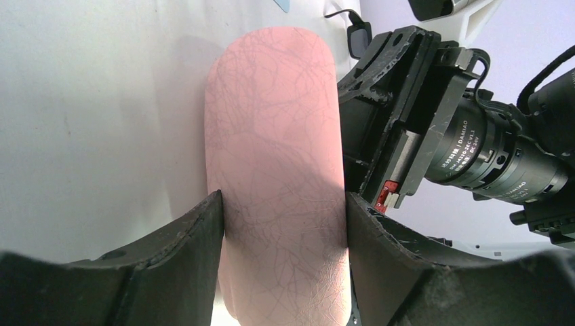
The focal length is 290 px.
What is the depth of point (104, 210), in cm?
11.7
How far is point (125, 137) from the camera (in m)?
0.128
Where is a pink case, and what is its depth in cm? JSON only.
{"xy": [274, 164], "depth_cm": 13.0}
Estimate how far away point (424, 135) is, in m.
0.153
